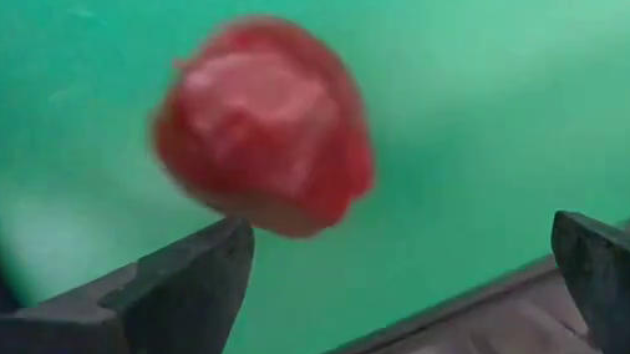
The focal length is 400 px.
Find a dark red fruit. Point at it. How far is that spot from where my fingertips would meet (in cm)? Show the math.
Where the fingertips would meet: at (407, 227), depth ≈ 11.0 cm
Dark red fruit: at (264, 146), depth ≈ 12.3 cm
Forward = object depth − fingertip depth = 12.3 − 11.0 = 1.3 cm
Right of the fingertips ≈ -4.2 cm
Down from the fingertips ≈ -2.2 cm
Total distance = √(forward² + right² + down²) = √(1.3² + (-4.2)² + (-2.2)²) = 4.9 cm
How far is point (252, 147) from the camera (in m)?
0.122
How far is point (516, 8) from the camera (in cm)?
19.6
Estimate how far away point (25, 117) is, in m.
0.186
